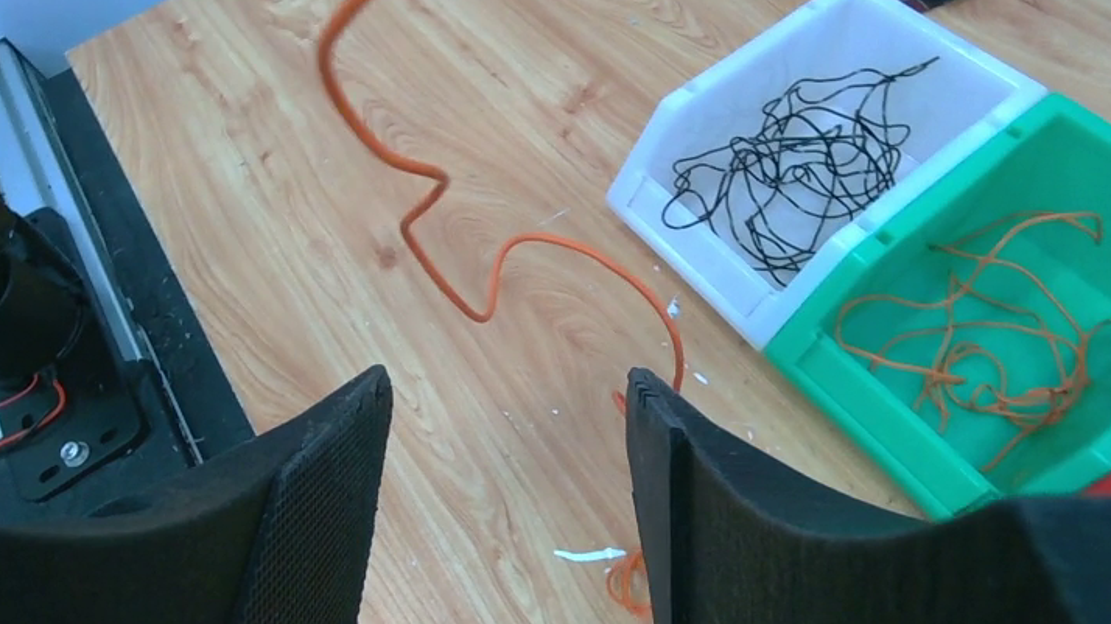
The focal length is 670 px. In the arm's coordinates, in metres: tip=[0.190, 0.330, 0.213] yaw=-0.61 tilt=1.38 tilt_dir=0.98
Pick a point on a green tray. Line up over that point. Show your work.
Green tray: pixel (1063, 164)
Going straight down, the gripper lands at: (565, 540)
Gap right in the picture ≈ 0.250 m
Gap up in the picture ≈ 0.159 m
Picture right, in the arm's axes = (cos(yaw), sin(yaw)) = (cos(-0.61), sin(-0.61)) = (0.820, -0.573)
Picture up, in the arm's axes = (-sin(yaw), cos(yaw)) = (0.573, 0.820)
Move = gap right × picture right + gap up × picture up = 0.250 × (0.820, -0.573) + 0.159 × (0.573, 0.820) = (0.296, -0.013) m
Target = tip + move = (0.190, 0.330) + (0.296, -0.013) = (0.486, 0.317) m
Length of the move = √(0.296² + (-0.013)²) = 0.296 m
Lined up already (within 0.02 m)? 0.296 ≥ 0.02, so no
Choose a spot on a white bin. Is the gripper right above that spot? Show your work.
White bin: pixel (851, 31)
Going straight down, the gripper lands at: (565, 540)
Gap right in the picture ≈ 0.171 m
Gap up in the picture ≈ 0.257 m
Picture right, in the arm's axes = (cos(yaw), sin(yaw)) = (cos(-0.61), sin(-0.61)) = (0.820, -0.573)
Picture up, in the arm's axes = (-sin(yaw), cos(yaw)) = (0.573, 0.820)
Move = gap right × picture right + gap up × picture up = 0.171 × (0.820, -0.573) + 0.257 × (0.573, 0.820) = (0.287, 0.113) m
Target = tip + move = (0.190, 0.330) + (0.287, 0.113) = (0.477, 0.443) m
Length of the move = √(0.287² + 0.113²) = 0.308 m
Lined up (within 0.02 m)? 0.308 ≥ 0.02, so no
